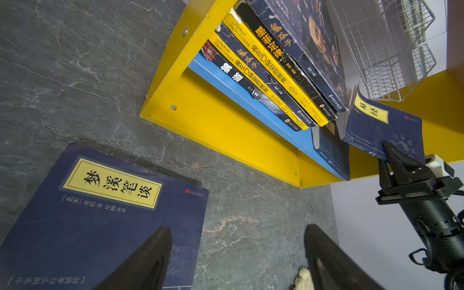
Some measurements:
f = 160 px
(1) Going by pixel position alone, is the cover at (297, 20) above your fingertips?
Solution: Yes.
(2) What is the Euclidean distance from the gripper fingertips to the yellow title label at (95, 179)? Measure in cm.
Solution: 17.5 centimeters.
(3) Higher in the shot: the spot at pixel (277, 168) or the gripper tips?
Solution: The spot at pixel (277, 168).
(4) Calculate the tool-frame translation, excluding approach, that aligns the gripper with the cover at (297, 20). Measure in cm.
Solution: 6.7 centimeters right and 11.8 centimeters up.
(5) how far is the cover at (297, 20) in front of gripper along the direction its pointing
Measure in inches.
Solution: 5.6 inches.
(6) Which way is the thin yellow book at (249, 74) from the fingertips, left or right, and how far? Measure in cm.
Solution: 2.0 centimeters right.
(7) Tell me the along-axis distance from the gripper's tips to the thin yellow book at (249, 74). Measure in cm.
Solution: 15.0 centimeters.
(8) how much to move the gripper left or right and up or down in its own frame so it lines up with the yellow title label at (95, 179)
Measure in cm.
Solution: 15.1 centimeters left and 2.6 centimeters down.
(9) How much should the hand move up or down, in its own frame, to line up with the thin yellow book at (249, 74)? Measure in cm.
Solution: 6.9 centimeters up.
